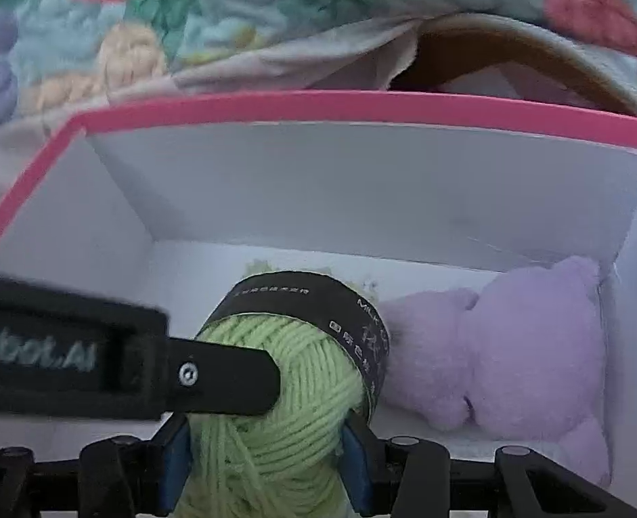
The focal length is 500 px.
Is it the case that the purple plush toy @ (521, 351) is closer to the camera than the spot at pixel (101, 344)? no
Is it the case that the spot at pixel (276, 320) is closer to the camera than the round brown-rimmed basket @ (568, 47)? yes
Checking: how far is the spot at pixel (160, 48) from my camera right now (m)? Maybe 0.265 m.
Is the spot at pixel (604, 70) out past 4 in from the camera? yes
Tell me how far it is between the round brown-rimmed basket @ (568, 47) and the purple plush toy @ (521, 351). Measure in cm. It's about 12.5 cm.
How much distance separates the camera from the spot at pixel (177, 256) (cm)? 30.9 cm from the camera.
